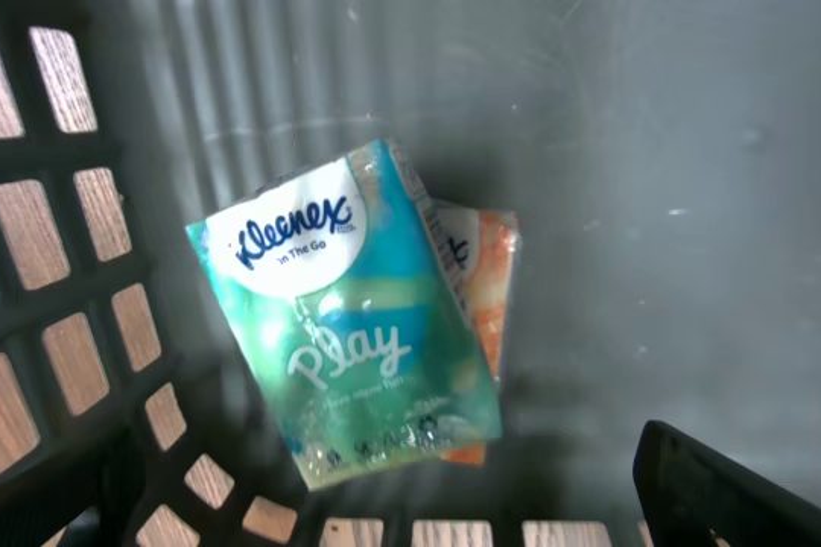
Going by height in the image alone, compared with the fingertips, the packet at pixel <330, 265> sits higher.
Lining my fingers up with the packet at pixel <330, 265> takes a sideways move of 0.5 inches to the left.
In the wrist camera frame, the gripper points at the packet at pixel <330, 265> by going up.
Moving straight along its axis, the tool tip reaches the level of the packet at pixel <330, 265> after 1.1 inches.
